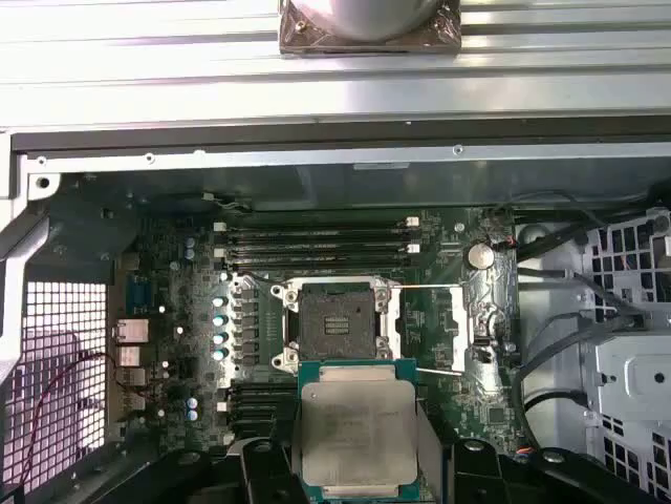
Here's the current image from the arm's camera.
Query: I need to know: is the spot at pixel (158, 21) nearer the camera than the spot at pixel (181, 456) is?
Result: No.
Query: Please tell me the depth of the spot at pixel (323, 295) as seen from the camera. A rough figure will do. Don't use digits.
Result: Thirty-three centimetres.
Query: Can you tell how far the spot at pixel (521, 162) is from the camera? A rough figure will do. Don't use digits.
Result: Nineteen centimetres.
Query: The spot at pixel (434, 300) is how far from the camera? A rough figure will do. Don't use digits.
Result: Thirty-three centimetres.
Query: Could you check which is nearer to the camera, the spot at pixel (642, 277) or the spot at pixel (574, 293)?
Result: The spot at pixel (642, 277).
